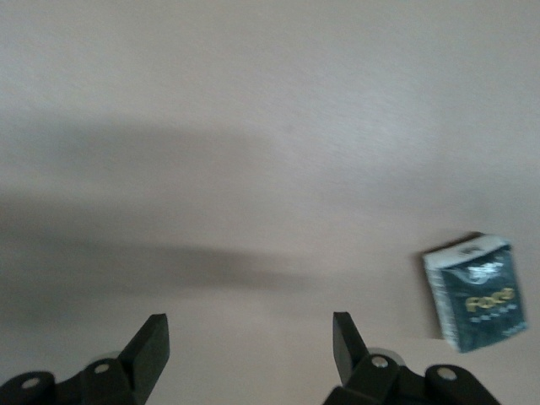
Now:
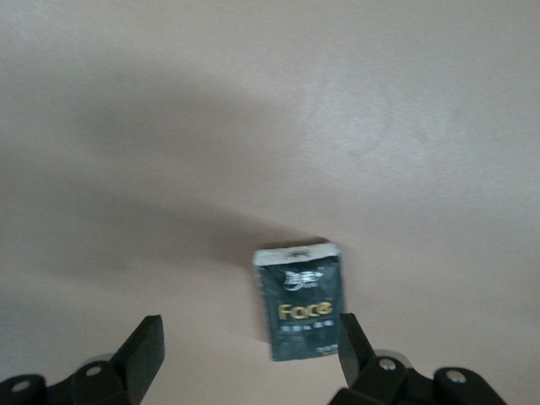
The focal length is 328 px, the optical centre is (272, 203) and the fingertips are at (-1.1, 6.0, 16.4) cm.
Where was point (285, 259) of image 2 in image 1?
[462, 257]
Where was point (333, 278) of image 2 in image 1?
[511, 265]
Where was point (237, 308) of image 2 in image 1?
[409, 312]
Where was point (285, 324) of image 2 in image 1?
[473, 315]
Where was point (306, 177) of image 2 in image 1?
[456, 182]
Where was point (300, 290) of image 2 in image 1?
[485, 282]
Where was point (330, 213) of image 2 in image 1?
[482, 208]
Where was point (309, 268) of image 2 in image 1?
[488, 260]
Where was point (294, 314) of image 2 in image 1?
[482, 304]
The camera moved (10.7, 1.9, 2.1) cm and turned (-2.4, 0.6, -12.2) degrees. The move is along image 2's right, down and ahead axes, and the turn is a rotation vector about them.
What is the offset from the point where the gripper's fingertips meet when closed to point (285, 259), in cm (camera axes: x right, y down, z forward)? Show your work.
Same point in image 1: (462, 257)
Lens distortion: small
Corrected for the turn = (462, 257) rotated by (2.4, -0.6, 12.2) degrees = (442, 281)
Parallax in x = 442 - 285 = 157 px
Pixels from centre = 442 - 272 = 170 px
Depth = (focal length * move right - pixels from centre * move ahead) / parallax = (328 * 10.7 - 170 * 2.1) / 157 = (3509.6 - 357) / 157 = 3152.6 / 157 = 20.1 cm
Right of the camera = (x - centre x) * depth / focal length = (285 - 272) * 20.1 / 328 = 0.8 cm
Down from the camera = (y - centre y) * depth / focal length = (259 - 203) * 20.1 / 328 = 3.4 cm
From the fingertips = (right, down, depth) - fingertips = (0.8, 3.4, 20.1) - (-1.1, 6.0, 16.4) = (1.9, -2.6, 3.7) cm
Between the fingers? no
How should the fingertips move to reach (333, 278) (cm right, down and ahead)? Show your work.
Same point in image 1: (511, 265)
Lens distortion: small
Corrected for the turn = (511, 265) rotated by (2.4, -0.6, 12.2) degrees = (487, 298)
Parallax in x = 487 - 333 = 154 px
Pixels from centre = 487 - 272 = 215 px
Depth = (focal length * move right - pixels from centre * move ahead) / parallax = (328 * 10.7 - 215 * 2.1) / 154 = (3509.6 - 451.5) / 154 = 3058.1 / 154 = 19.9 cm
Right of the camera = (x - centre x) * depth / focal length = (333 - 272) * 19.9 / 328 = 3.7 cm
Down from the camera = (y - centre y) * depth / focal length = (278 - 203) * 19.9 / 328 = 4.6 cm
From the fingertips = (right, down, depth) - fingertips = (3.7, 4.6, 19.9) - (-1.1, 6.0, 16.4) = (4.8, -1.4, 3.5) cm
Between the fingers? no
